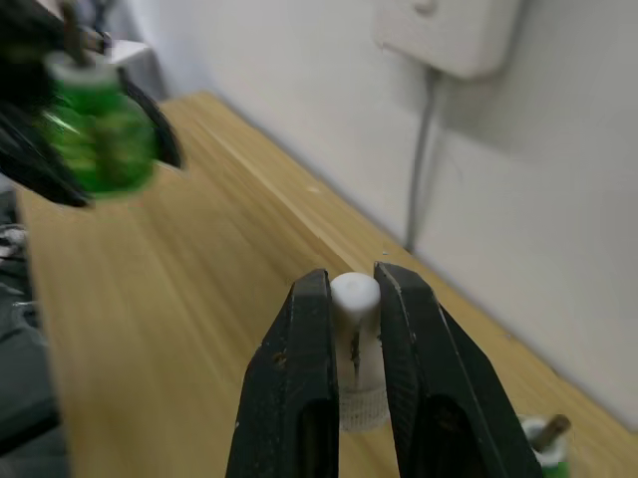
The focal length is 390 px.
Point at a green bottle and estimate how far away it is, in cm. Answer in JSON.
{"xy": [98, 129], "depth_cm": 14.9}
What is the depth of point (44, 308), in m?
0.34
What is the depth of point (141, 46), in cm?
94.2
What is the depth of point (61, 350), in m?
0.31
